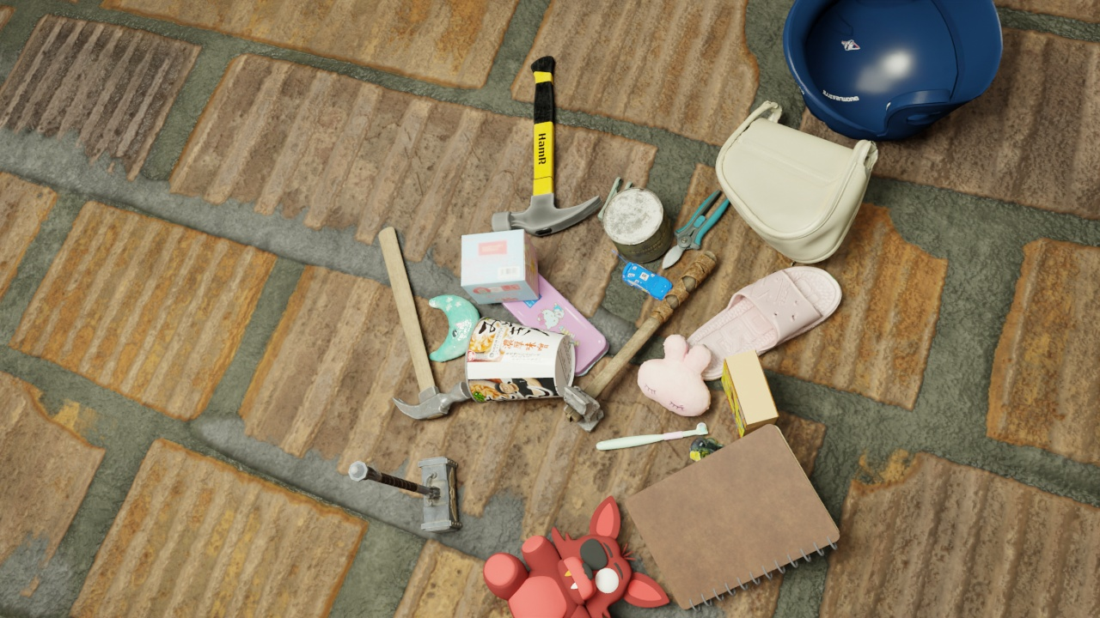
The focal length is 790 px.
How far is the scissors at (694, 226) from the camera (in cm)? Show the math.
Edges: (727, 198), (662, 268)
Physical span parallel to the image plane ≈ 14.2 cm
Span in pixels = sqrt((727 - 662)^2 + (268 - 198)^2) = 96 px
Depth = focal length * physical span / span in pixels = 790 * 14.2 / 96 = 116.9 cm
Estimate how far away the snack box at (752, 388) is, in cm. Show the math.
Edges: (735, 354), (759, 427)
Physical span parallel to the image plane ≈ 10.1 cm
Span in pixels = sqrt((759 - 735)^2 + (427 - 354)^2) = 77 px
Depth = focal length * physical span / span in pixels = 790 * 10.1 / 77 = 103.6 cm
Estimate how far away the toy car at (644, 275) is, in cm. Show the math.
Edges: (612, 252), (672, 285)
Physical span parallel to the image plane ≈ 9.9 cm
Span in pixels = sqrt((672 - 612)^2 + (285 - 252)^2) = 68 px
Depth = focal length * physical span / span in pixels = 790 * 9.9 / 68 = 115.0 cm
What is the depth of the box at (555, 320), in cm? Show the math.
Edges: (512, 301), (587, 373)
Physical span parallel to the image plane ≈ 15.4 cm
Span in pixels = sqrt((587 - 512)^2 + (373 - 301)^2) = 104 px
Depth = focal length * physical span / span in pixels = 790 * 15.4 / 104 = 117.0 cm
